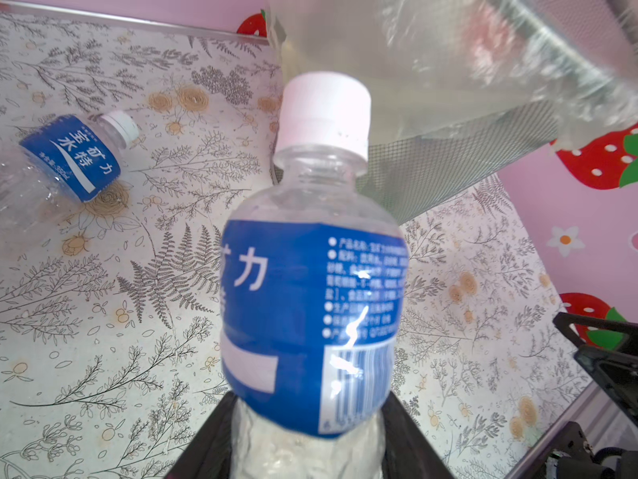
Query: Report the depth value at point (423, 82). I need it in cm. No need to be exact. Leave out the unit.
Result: 15
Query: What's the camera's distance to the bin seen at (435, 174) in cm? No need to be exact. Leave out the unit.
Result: 23
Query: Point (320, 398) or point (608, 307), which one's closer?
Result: point (320, 398)
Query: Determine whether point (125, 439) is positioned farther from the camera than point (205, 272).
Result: No
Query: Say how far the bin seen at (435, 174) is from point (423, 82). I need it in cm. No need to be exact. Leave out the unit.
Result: 9
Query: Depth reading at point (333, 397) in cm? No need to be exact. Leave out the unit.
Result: 6
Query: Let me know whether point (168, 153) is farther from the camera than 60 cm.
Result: No
